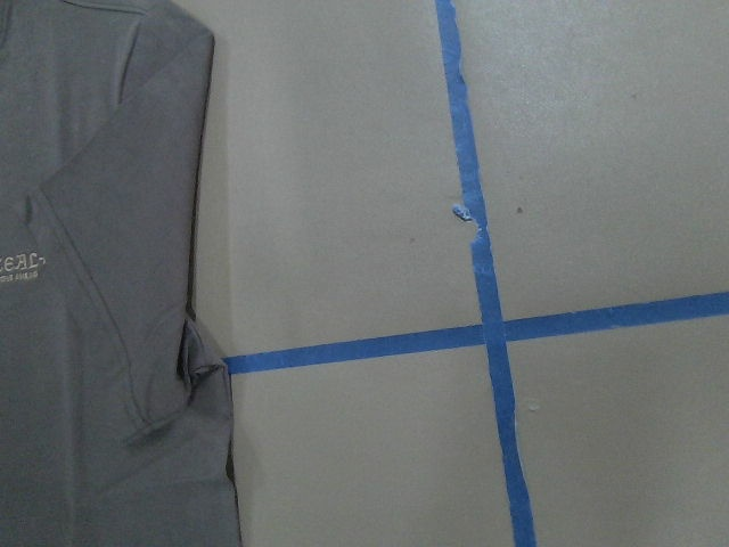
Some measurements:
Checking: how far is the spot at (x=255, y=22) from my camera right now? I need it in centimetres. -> It's 30.9 cm away.
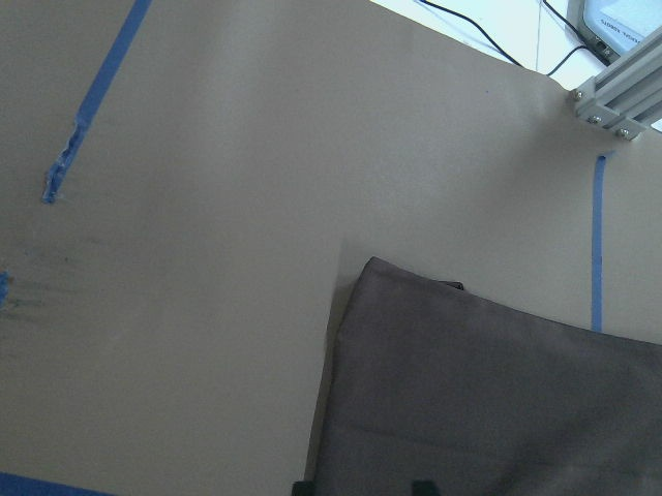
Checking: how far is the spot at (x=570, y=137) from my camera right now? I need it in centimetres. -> It's 43.8 cm away.
